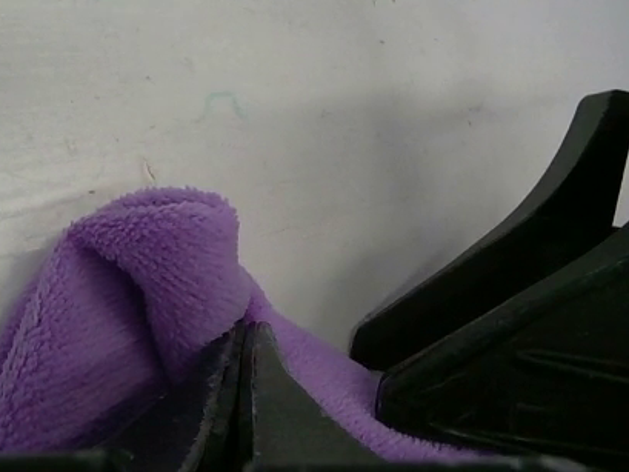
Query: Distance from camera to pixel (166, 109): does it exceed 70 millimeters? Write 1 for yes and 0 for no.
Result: 1
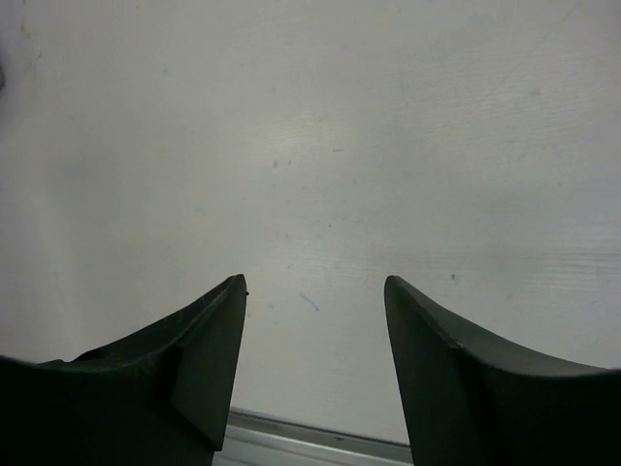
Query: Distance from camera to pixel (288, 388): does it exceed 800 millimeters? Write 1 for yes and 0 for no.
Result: 0
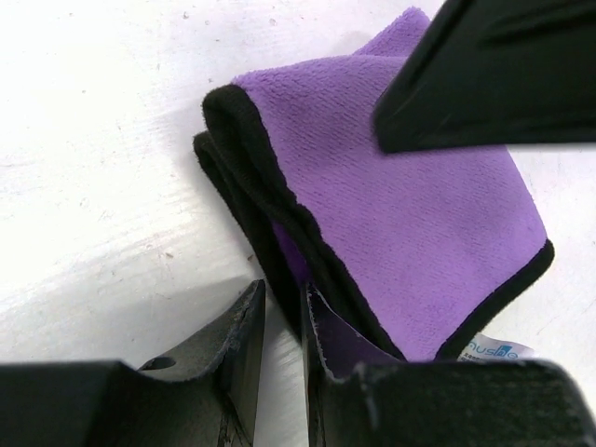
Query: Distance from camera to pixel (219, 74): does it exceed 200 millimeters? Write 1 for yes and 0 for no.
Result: 0
